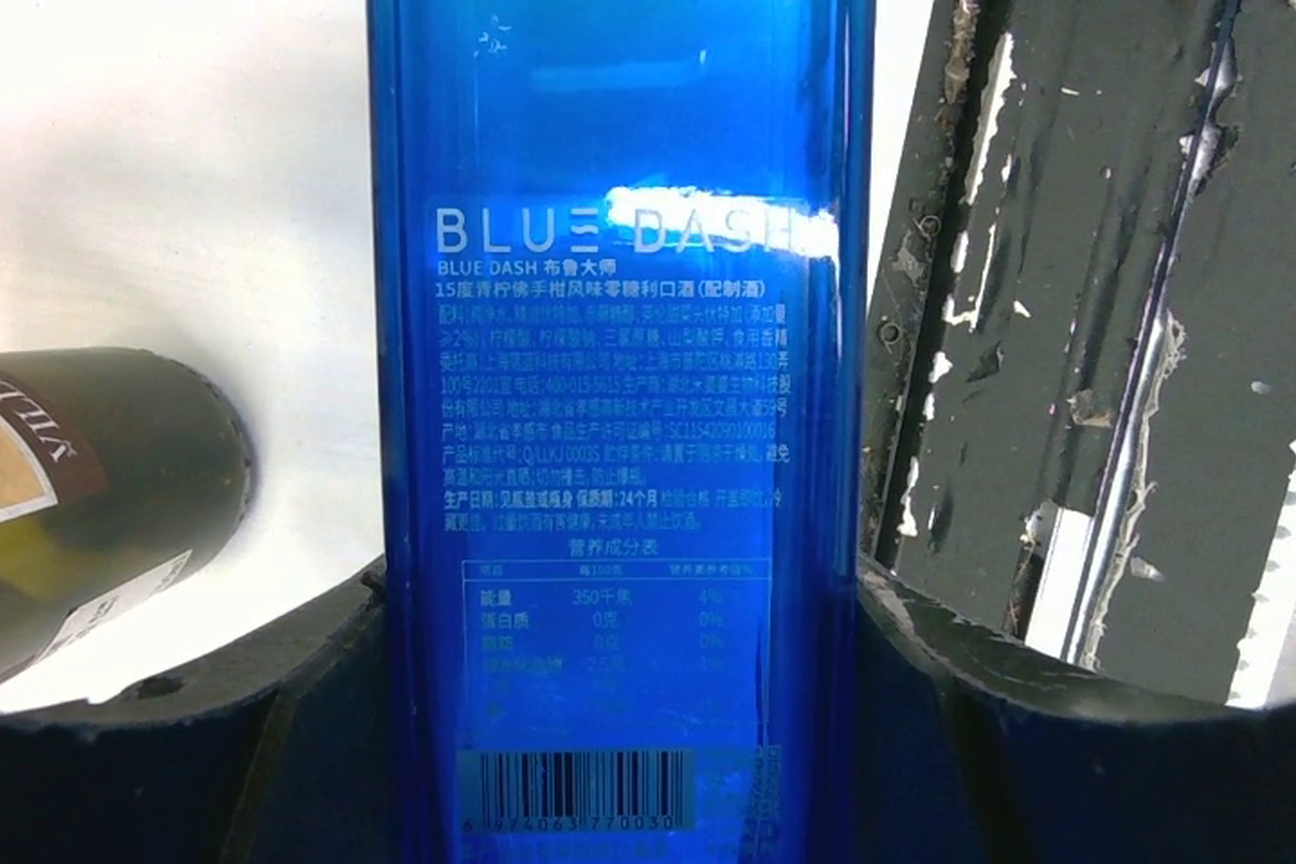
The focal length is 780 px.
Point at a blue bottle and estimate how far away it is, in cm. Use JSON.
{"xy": [620, 143], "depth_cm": 9.1}
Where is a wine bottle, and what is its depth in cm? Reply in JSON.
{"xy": [58, 459], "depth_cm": 16.1}
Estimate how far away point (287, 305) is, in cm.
23.5
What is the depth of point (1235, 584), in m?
0.240
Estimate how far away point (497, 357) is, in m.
0.093
